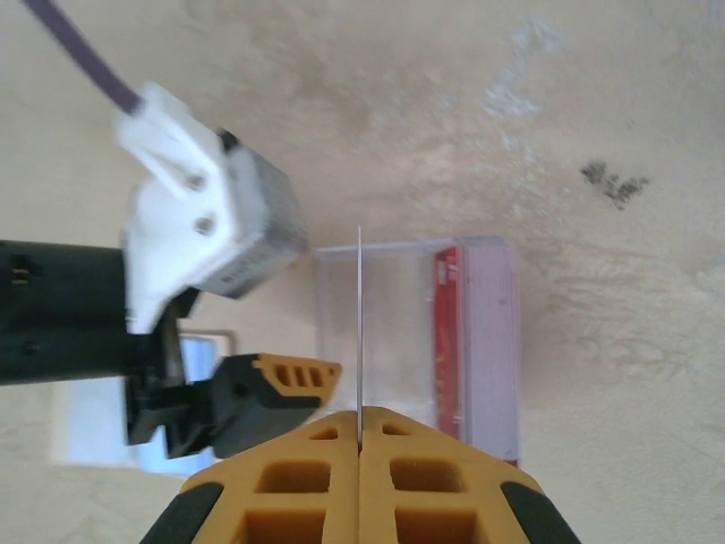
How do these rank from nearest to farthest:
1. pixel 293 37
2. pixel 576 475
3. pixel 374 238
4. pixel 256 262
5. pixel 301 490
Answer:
pixel 301 490 < pixel 256 262 < pixel 576 475 < pixel 374 238 < pixel 293 37

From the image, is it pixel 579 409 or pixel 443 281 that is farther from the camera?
pixel 579 409

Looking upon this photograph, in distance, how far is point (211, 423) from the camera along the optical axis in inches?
7.18

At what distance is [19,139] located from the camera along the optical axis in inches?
16.33

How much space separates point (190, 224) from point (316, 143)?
0.543 feet

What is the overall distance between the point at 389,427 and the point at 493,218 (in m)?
0.194

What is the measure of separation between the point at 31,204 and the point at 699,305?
1.667 ft

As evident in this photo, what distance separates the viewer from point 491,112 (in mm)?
257

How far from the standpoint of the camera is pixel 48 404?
38.1cm

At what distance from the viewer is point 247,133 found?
12.59 inches

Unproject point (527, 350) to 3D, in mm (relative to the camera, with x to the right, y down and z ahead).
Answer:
(92, 45, 244)

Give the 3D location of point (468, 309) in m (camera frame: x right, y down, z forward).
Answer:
(0.043, 0.016, 0.178)

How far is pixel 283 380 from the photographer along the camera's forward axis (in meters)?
0.196

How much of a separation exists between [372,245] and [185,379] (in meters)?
0.141

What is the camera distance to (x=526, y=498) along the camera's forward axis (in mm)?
60

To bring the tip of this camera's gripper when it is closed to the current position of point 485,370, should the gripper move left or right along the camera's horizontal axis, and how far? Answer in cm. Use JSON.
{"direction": "right", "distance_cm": 4.9}

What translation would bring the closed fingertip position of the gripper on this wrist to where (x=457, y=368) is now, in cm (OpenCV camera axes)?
(3.9, 0.6, 8.6)

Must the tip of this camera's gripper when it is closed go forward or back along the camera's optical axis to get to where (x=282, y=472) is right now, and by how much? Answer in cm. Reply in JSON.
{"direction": "back", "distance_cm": 2.1}

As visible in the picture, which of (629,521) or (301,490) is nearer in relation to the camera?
(301,490)

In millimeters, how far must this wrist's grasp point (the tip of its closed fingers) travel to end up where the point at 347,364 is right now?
190

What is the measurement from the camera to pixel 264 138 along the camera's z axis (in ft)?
1.030

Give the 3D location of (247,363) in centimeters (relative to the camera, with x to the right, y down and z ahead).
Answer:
(-4.6, 3.9, 18.4)

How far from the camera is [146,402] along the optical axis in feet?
0.573

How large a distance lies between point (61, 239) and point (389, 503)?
424mm

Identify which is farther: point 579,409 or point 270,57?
point 270,57

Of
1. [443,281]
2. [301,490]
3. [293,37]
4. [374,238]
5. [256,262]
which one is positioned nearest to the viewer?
[301,490]

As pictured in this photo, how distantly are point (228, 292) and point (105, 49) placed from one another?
0.333m
